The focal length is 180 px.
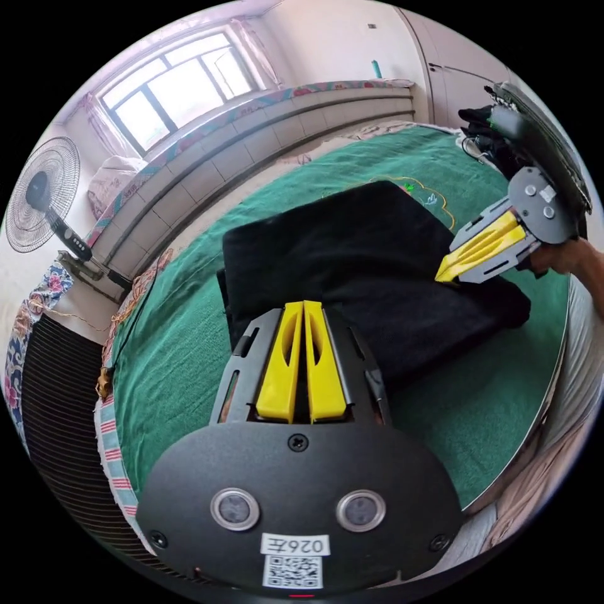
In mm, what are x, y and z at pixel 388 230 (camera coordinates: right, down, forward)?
(133, -120, 246)

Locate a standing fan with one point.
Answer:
(41, 194)

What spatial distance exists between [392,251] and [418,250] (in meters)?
0.045

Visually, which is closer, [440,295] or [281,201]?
[440,295]

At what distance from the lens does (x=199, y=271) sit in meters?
0.401

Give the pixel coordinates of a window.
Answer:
(169, 89)

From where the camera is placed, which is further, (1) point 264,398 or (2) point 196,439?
(1) point 264,398

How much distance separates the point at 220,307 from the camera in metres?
0.321

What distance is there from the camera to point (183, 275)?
40.2 centimetres

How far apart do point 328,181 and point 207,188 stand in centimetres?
96.2

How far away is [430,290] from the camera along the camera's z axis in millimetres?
199

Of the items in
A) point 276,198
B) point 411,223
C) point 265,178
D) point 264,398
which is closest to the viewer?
point 264,398

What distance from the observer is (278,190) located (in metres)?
0.430

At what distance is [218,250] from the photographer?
1.335 feet

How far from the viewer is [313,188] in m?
0.401

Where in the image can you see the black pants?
(371, 263)

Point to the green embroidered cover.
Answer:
(175, 352)

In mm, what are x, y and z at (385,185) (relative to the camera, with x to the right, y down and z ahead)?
(154, -228, 268)

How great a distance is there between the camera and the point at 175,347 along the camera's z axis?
1.053 ft

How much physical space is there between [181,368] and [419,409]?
1.323 feet

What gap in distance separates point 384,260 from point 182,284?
1.522 ft
